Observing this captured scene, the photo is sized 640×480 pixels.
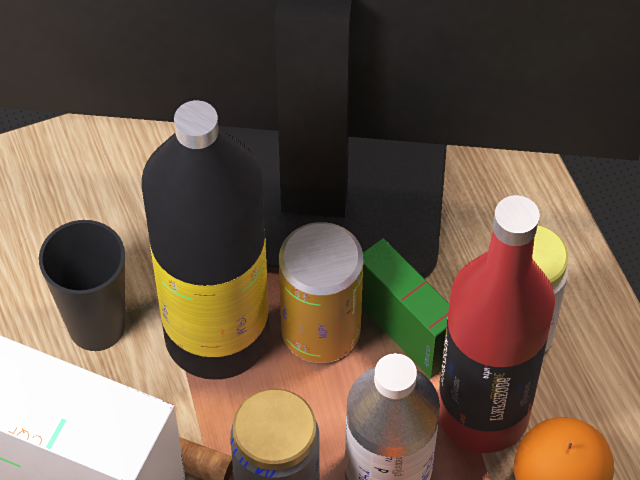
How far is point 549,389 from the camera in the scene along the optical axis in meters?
1.522

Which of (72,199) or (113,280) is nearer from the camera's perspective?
(113,280)

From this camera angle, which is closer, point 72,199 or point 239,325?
point 239,325

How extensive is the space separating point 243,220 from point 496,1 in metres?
0.248

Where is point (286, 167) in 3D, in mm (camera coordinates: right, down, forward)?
(-28, -60, 1538)

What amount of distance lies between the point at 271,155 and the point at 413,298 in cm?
22.4

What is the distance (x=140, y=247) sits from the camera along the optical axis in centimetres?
159.3

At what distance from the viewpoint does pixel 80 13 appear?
143.1 centimetres

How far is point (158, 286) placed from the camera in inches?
56.91

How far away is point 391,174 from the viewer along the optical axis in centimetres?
161.9

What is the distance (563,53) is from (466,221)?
0.780ft

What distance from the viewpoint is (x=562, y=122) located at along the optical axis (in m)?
1.490

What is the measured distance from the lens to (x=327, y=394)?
4.985ft

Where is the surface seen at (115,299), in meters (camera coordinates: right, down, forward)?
(-0.162, 0.047, 1.475)

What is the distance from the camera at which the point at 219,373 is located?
1517 millimetres

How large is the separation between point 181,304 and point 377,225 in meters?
0.234
